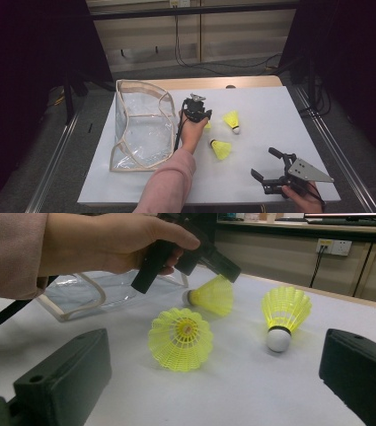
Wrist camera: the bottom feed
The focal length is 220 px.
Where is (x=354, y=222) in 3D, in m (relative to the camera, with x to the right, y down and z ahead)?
(0.999, -0.582, 1.285)

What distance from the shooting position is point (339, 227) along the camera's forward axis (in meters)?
1.279

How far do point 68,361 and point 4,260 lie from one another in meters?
0.191

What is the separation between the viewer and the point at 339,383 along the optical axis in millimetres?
79

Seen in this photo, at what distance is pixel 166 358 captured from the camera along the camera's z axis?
230mm

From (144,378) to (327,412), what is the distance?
0.165 meters

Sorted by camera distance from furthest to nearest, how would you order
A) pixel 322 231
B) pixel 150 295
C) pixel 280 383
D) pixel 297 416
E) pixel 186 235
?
1. pixel 322 231
2. pixel 150 295
3. pixel 186 235
4. pixel 280 383
5. pixel 297 416

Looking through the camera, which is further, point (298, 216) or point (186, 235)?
point (298, 216)

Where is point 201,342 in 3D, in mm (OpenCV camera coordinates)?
(14, 25, 238)

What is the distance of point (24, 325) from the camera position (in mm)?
317

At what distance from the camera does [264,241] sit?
5.391 feet

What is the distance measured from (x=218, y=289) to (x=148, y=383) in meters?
0.193

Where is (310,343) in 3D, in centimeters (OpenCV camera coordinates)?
(15.4, 3.0, 26.9)

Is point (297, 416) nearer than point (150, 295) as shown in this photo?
Yes

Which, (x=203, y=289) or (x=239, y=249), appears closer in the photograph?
(x=203, y=289)

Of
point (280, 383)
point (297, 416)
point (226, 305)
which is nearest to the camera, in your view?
point (297, 416)

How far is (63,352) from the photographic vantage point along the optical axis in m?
0.070

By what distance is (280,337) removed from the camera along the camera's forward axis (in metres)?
0.242

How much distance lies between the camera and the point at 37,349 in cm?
26.5

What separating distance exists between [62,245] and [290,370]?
0.865ft

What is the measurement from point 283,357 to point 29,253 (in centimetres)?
27.3

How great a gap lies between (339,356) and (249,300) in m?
0.325

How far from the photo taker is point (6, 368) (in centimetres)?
23.3
